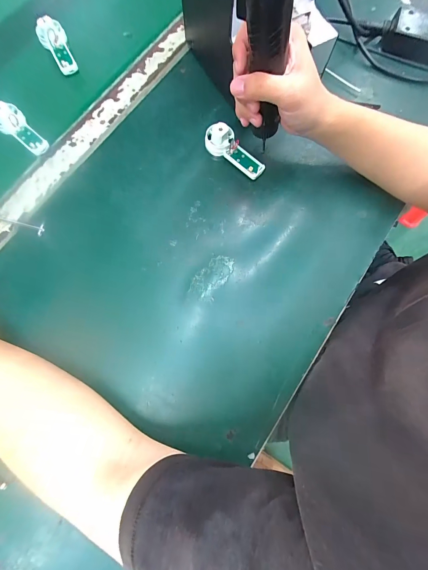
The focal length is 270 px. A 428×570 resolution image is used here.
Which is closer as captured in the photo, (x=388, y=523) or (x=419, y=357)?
(x=388, y=523)

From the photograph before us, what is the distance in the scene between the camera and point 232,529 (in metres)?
0.157

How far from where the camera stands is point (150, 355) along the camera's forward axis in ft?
1.044

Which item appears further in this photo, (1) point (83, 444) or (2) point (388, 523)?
(1) point (83, 444)

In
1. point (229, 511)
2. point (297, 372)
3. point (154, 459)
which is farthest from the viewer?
point (297, 372)

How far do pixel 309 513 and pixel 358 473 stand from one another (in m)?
0.040

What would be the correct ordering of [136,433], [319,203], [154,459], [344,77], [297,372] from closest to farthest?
[154,459]
[136,433]
[297,372]
[319,203]
[344,77]

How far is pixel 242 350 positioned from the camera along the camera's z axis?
1.065 feet

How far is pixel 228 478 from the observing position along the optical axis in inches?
7.62

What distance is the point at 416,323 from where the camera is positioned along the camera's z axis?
270 millimetres

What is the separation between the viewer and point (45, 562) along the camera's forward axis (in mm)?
272

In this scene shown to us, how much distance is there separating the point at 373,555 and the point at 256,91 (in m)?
0.336

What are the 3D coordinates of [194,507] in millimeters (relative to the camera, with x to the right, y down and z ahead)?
(-13, 143, 174)

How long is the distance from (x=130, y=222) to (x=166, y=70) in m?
0.248

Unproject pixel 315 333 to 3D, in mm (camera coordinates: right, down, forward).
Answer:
(123, 59, 329)

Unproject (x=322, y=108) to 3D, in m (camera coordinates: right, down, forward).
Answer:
(0.113, -0.185, 0.284)

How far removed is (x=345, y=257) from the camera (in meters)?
0.351

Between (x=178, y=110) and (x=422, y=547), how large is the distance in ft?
1.561

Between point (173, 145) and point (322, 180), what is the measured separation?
21.5 centimetres

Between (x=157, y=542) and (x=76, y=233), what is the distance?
0.324 metres

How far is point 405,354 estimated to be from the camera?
0.246 metres

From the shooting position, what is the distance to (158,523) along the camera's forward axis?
176 millimetres
